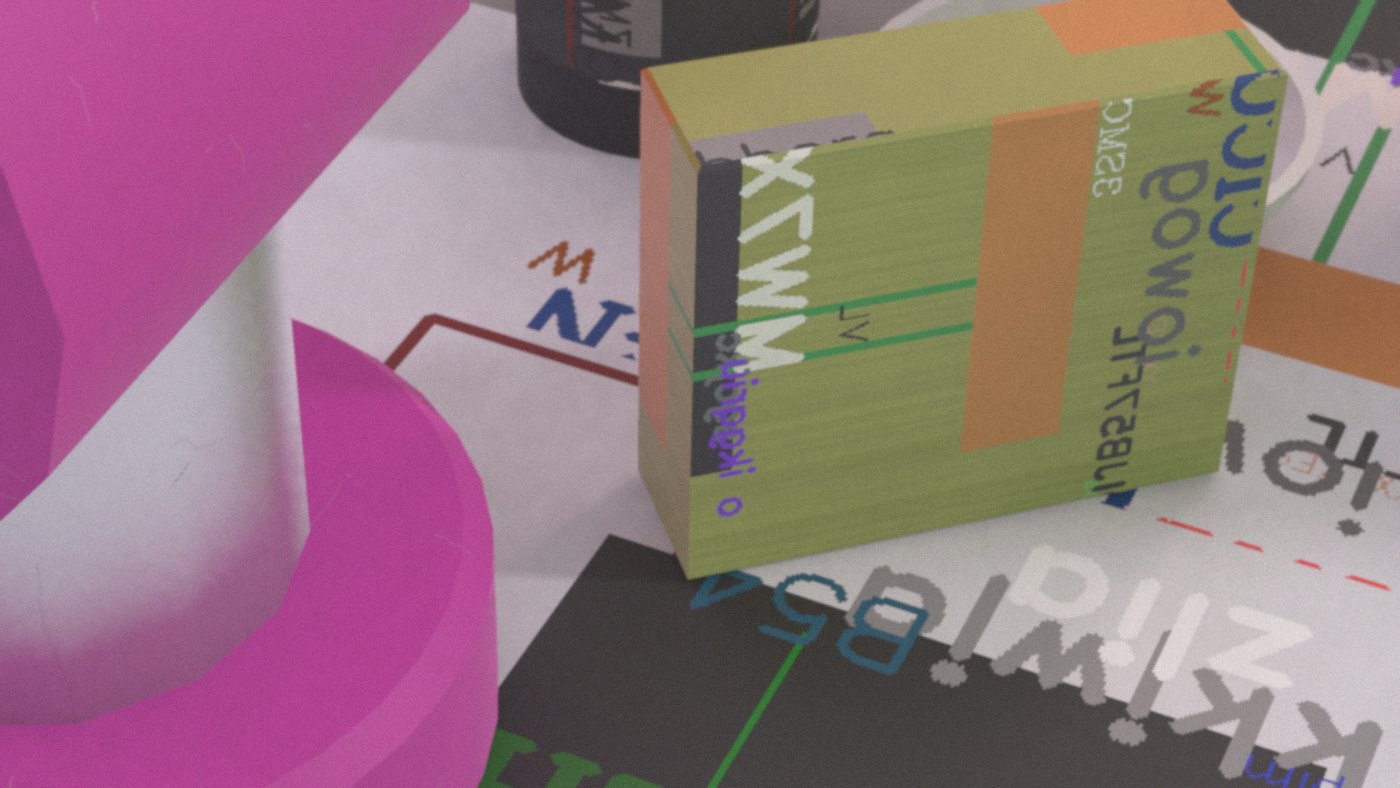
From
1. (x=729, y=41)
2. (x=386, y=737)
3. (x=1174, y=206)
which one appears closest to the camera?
(x=386, y=737)

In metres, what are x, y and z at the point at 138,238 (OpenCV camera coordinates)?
(-0.058, -0.016, 0.301)

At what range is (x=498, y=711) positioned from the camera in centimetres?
42.0

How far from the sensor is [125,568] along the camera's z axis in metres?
0.36

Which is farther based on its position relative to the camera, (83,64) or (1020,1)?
(1020,1)

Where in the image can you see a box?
[945,271]

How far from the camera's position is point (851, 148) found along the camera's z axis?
39.8 cm

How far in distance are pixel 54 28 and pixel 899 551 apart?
0.637ft

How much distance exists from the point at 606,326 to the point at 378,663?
0.12m

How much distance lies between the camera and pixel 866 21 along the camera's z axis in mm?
563

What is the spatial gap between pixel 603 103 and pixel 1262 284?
0.12 meters

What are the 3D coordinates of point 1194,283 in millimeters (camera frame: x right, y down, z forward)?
(73, -16, 435)

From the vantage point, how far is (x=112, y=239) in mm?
297

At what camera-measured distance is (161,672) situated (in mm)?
371

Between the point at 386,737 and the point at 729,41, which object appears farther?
the point at 729,41

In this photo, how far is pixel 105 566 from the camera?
35.6 centimetres

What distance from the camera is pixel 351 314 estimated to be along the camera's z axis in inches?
19.29

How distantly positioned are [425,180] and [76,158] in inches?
9.09
